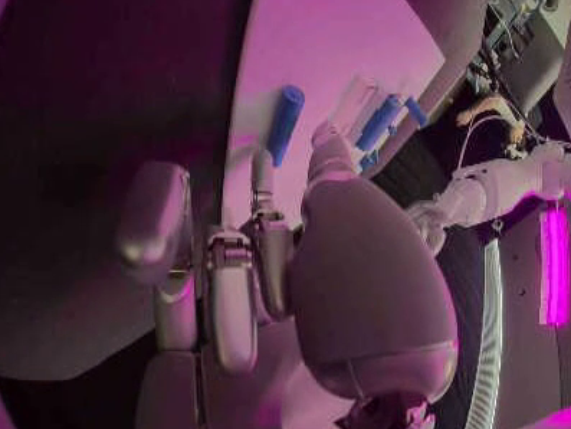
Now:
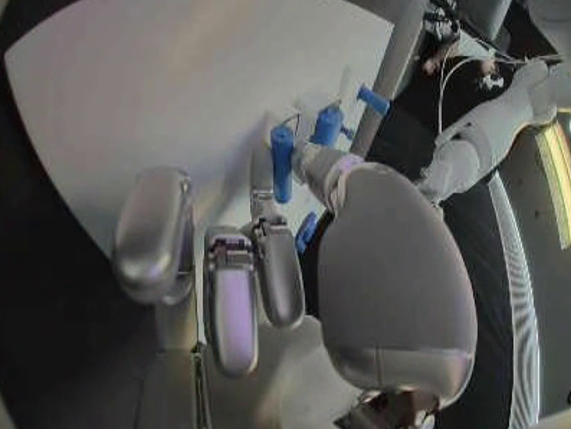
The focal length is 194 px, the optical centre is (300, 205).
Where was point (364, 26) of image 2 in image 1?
[428, 50]
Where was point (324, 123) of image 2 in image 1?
[390, 103]
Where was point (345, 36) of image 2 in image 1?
[415, 51]
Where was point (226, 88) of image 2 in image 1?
[352, 40]
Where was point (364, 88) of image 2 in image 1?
[411, 99]
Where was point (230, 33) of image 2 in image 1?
[369, 8]
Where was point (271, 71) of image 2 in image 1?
[373, 47]
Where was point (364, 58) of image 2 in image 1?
[419, 74]
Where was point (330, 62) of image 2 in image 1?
[400, 64]
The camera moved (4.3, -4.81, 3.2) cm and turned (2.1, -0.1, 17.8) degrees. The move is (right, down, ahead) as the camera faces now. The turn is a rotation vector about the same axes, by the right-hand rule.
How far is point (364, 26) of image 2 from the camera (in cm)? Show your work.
In image 1: (428, 50)
Lens distortion: too large to triangulate
Depth ≈ 16.7 cm
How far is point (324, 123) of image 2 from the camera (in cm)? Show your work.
In image 1: (390, 103)
Lens distortion: too large to triangulate
Depth ≈ 14.2 cm
